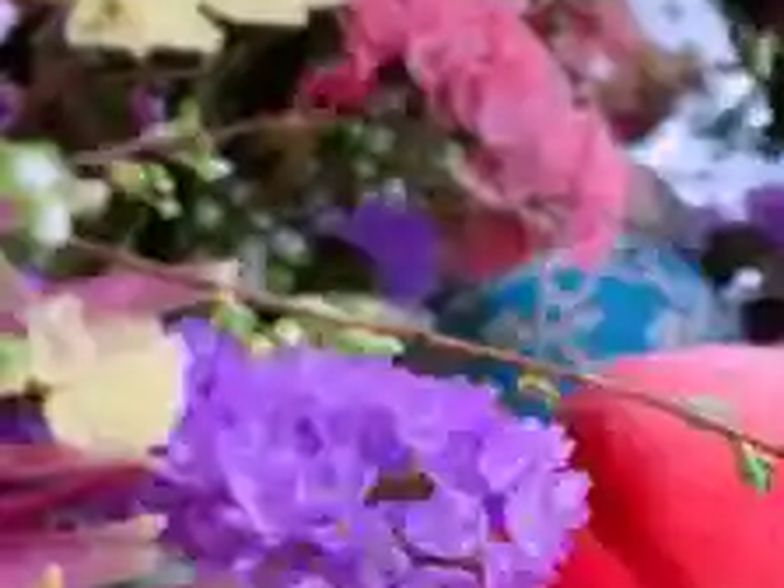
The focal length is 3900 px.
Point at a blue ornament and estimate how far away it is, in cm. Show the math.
Location: (589, 313)
Opposite edges: (446, 330), (719, 295)
Size in the image = √((719 − 446)² + (330 − 295)²) = 275 px
Real size ≈ 3.7 cm
Distance = focal length × real size / size in the image = 3900 × 3.7 / 275 = 52.5 cm
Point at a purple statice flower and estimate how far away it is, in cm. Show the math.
Location: (362, 495)
Opposite edges: (166, 449), (568, 540)
Size in the image = √((568 − 166)² + (540 − 449)²) = 412 px
Real size ≈ 4.3 cm
Distance = focal length × real size / size in the image = 3900 × 4.3 / 412 = 40.7 cm
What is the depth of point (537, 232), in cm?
51.5
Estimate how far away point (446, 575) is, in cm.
40.8
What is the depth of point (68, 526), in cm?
38.9
